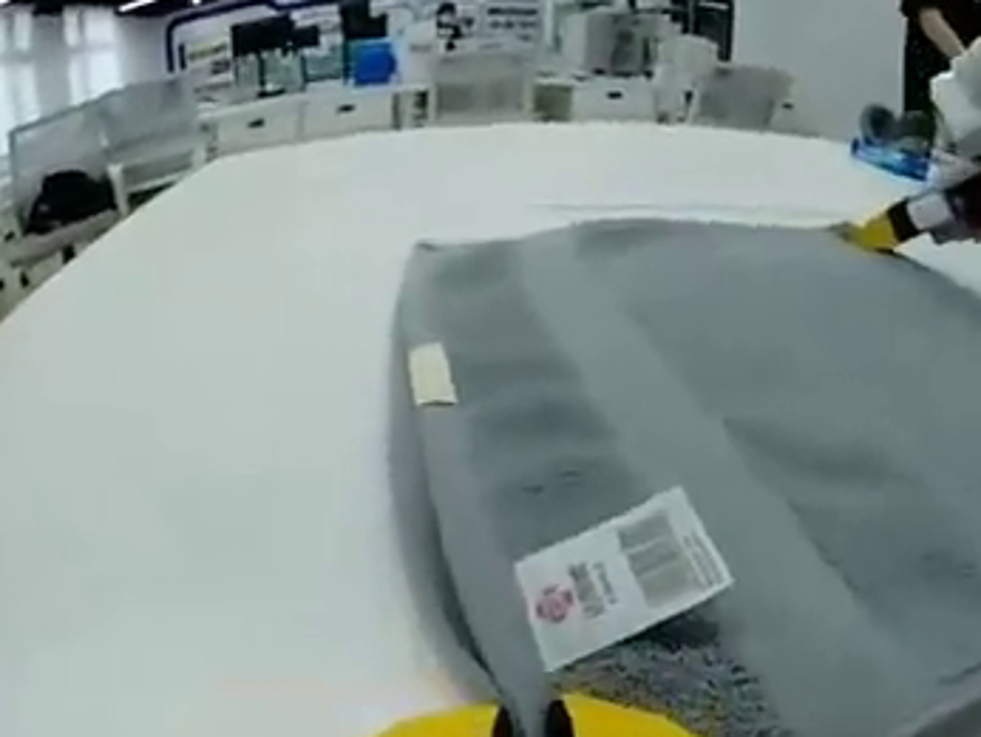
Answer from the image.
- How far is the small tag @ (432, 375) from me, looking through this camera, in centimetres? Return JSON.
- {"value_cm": 24.0}
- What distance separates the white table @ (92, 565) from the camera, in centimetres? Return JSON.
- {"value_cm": 15.3}
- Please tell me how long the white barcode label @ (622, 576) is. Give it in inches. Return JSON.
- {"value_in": 1.9}
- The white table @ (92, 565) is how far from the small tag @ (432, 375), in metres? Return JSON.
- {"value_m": 0.152}
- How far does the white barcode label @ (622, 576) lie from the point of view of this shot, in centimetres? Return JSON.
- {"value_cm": 14.5}
